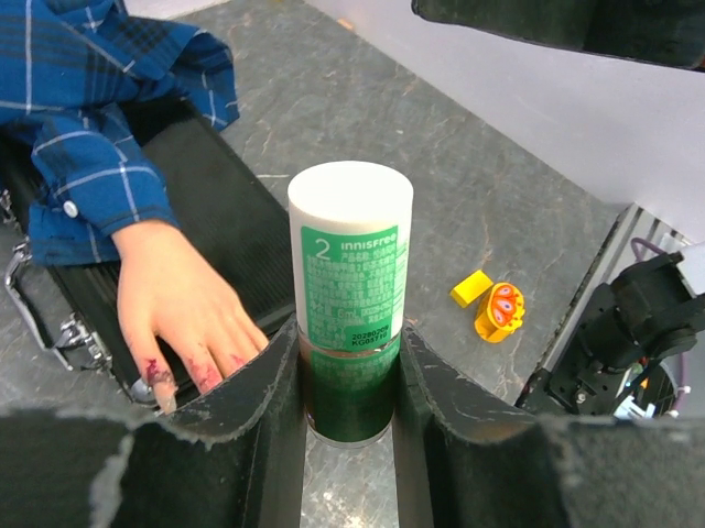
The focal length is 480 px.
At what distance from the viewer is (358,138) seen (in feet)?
2.189

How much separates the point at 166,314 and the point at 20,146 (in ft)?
0.742

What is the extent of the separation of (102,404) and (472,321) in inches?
14.76

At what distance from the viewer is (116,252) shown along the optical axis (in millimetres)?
384

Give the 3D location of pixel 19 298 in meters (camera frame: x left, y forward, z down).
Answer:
(0.293, 0.419, 0.031)

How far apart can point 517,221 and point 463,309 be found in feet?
0.602

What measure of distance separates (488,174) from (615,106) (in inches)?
7.94

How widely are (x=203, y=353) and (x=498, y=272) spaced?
0.389 m

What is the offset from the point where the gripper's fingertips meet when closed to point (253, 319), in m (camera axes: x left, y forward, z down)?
(0.082, 0.251, 0.028)

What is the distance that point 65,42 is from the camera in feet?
1.321

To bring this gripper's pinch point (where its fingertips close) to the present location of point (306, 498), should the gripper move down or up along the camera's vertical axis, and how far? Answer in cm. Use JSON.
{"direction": "down", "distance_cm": 17.7}

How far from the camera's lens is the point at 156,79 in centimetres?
48.4

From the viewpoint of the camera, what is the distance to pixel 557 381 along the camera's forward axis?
20.05 inches

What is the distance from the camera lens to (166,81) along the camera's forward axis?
506mm

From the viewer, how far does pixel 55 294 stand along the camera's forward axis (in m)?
0.436

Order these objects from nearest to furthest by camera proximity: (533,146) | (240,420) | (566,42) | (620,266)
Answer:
1. (240,420)
2. (566,42)
3. (620,266)
4. (533,146)

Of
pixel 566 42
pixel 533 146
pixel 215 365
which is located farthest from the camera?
pixel 533 146

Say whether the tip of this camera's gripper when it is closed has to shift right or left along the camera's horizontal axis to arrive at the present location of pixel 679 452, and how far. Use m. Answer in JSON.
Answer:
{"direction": "right", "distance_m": 0.023}

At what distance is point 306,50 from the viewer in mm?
757

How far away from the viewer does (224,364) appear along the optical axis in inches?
13.23

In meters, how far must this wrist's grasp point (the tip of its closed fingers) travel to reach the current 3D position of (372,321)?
0.055

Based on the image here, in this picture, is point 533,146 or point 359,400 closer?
point 359,400

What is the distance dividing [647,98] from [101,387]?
741 millimetres

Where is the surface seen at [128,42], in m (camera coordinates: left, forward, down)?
(0.219, 0.464, -0.217)

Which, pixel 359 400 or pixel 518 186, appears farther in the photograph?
pixel 518 186

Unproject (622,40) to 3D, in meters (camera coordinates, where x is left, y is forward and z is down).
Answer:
(-0.086, 0.149, -0.071)

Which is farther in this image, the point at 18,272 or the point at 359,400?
the point at 18,272
